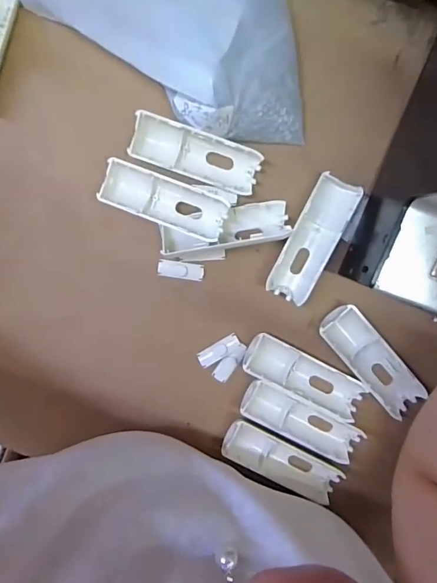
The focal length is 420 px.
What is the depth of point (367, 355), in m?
0.314
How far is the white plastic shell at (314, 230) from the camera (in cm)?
31.2
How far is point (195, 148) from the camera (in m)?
0.294
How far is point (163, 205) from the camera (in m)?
0.295
